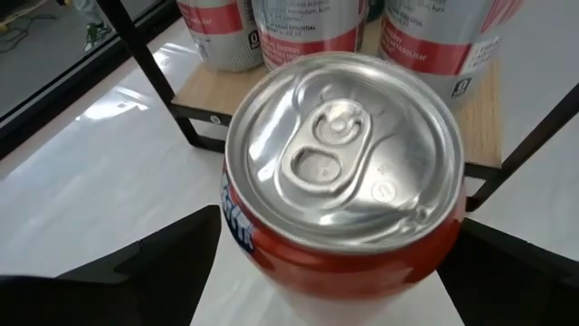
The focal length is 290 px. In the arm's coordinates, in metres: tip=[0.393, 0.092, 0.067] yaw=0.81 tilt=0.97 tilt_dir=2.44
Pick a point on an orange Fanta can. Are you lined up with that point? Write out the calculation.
Orange Fanta can: at (344, 185)
Where the gripper would land if lowered straight down: (319, 217)
Offset right in the picture ≈ 0.006 m
Offset up in the picture ≈ -0.014 m, after correcting for the viewing angle (in raw pixels, the point is above the landing spot)
Picture right, in the arm's axes = (cos(yaw), sin(yaw)) = (cos(0.81), sin(0.81)) = (0.689, 0.724)
Picture up, in the arm's axes = (-sin(yaw), cos(yaw)) = (-0.724, 0.689)
Move = offset right * picture right + offset up * picture up = 0.006 * (0.689, 0.724) + (-0.014) * (-0.724, 0.689) = (0.014, -0.005) m
New position = tip + move = (0.393, 0.092) + (0.014, -0.005) = (0.407, 0.087) m
Length of the move = sqrt(0.014^2 + (-0.005)^2) = 0.015 m
Lined up (within 0.02 m)? 0.015 < 0.02, so yes
